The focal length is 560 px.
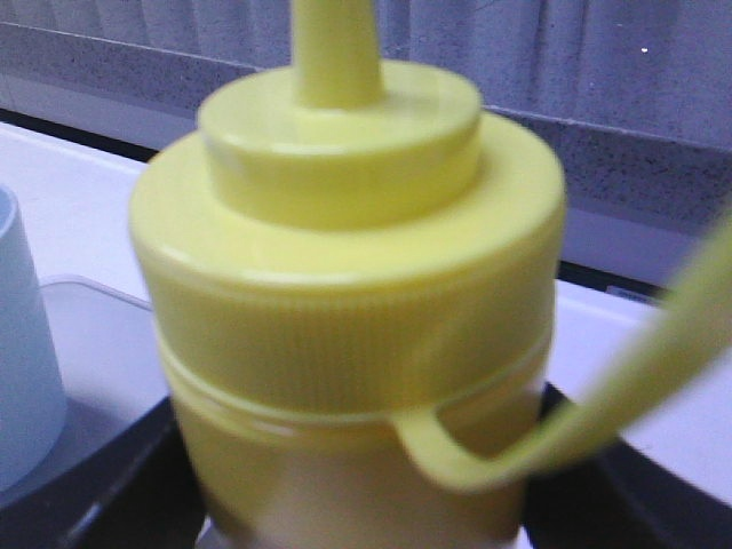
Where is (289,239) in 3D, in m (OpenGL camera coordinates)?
(-0.009, 0.003, -0.067)

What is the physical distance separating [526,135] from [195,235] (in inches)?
2.01

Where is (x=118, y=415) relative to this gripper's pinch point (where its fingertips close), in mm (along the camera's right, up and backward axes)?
(-92, -24, -89)

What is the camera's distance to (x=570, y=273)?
1.129ft

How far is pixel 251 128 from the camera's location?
0.070 metres

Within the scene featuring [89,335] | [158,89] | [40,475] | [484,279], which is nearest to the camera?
[484,279]

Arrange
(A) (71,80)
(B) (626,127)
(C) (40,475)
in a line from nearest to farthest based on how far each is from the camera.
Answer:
(C) (40,475), (B) (626,127), (A) (71,80)

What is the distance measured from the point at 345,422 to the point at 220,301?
0.021 metres

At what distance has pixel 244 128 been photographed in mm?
70

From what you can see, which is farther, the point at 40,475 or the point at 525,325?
the point at 40,475

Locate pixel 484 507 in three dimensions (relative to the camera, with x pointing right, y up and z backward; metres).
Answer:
(0.015, -0.030, -0.069)

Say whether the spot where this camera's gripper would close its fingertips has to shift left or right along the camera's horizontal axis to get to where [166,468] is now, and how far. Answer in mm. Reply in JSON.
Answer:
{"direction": "left", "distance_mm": 33}

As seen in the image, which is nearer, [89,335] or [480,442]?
[480,442]

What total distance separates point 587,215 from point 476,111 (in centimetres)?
27.4

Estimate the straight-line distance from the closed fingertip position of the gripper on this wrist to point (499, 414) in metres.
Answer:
0.043

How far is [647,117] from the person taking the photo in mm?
289

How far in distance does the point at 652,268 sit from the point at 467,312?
0.294 m

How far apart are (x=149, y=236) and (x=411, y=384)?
37 millimetres

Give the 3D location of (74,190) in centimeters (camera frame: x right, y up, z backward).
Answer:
(-21.9, 5.4, -43.3)

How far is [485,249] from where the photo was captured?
6.4 centimetres

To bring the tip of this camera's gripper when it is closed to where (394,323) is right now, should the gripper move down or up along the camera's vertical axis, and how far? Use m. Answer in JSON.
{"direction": "up", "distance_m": 0.025}

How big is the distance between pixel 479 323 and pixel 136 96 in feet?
1.431

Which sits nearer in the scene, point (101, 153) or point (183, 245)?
point (183, 245)

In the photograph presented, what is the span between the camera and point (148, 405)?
210 mm

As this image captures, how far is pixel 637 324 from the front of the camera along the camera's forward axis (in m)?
0.301

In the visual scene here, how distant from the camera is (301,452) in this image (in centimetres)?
7.1

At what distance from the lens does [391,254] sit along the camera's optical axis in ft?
0.210
